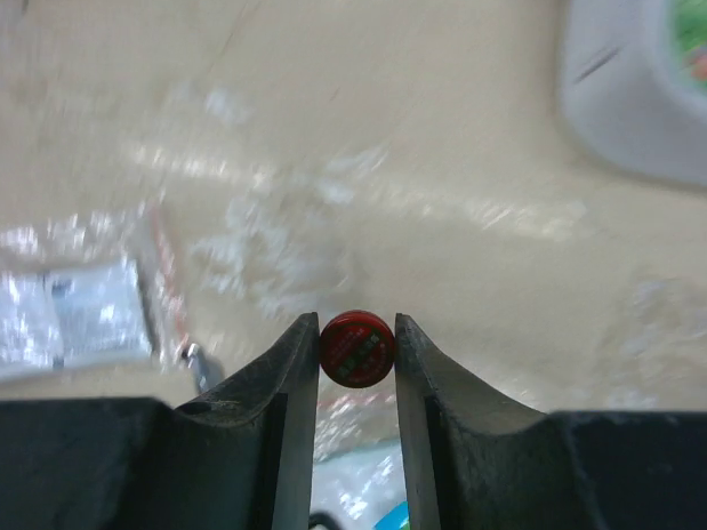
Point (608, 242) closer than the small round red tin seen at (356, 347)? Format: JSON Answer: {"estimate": false}
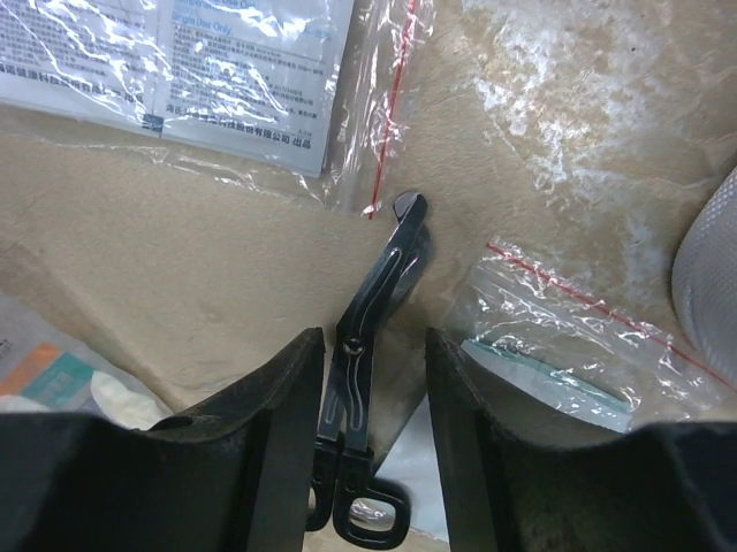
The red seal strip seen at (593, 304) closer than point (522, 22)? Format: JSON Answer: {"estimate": false}
